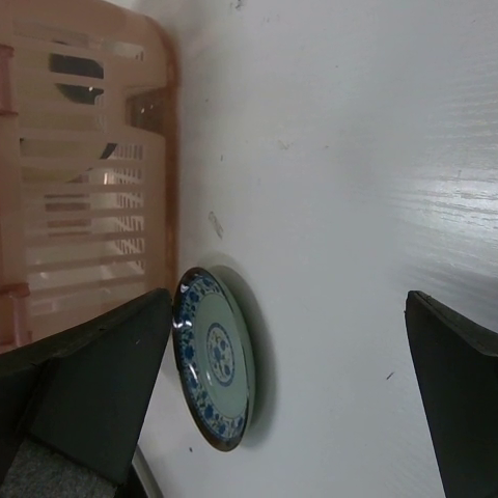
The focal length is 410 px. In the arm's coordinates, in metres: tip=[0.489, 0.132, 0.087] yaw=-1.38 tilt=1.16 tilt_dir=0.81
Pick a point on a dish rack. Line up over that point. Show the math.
Dish rack: at (71, 78)
Spot straight below the gripper: (401, 285)
Error right in the image ≈ -0.247 m
Error up in the image ≈ 0.147 m
Image right, in the arm's axes = (cos(yaw), sin(yaw)) = (cos(-1.38), sin(-1.38)) = (0.190, -0.982)
Image up, in the arm's axes = (-sin(yaw), cos(yaw)) = (0.982, 0.190)
Move = error right × image right + error up × image up = -0.247 × (0.190, -0.982) + 0.147 × (0.982, 0.190) = (0.097, 0.270) m
New position = tip + move = (0.489, 0.132) + (0.097, 0.270) = (0.586, 0.402) m
Length of the move = √(0.097² + 0.270²) = 0.287 m
Lined up before moving (within 0.02 m)? 0.287 ≥ 0.02, so no
